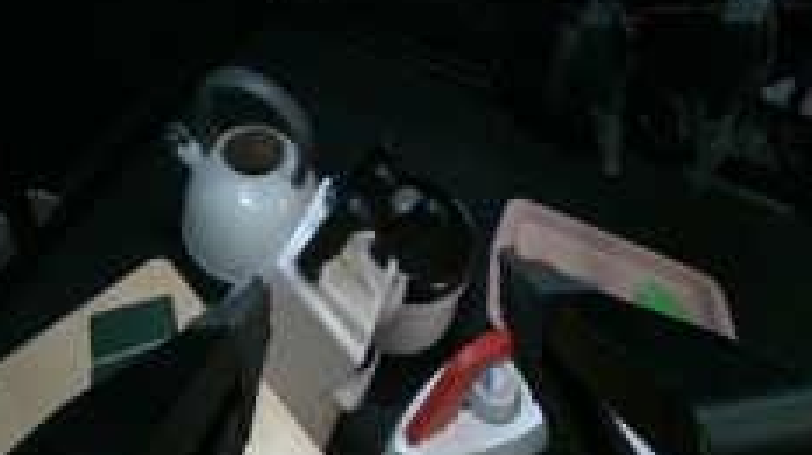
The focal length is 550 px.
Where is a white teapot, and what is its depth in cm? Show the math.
Pixel: (250, 187)
Edges: (190, 180), (308, 164)
Span in the image = √((308 - 190)² + (180 - 164)²) = 119 px
Actual span ≈ 9.0 cm
Distance = focal length · actual span / span in the image = 550 · 9.0 / 119 = 41.6 cm
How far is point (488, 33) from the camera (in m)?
0.670
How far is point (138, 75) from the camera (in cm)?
50.2
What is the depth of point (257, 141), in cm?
42.8
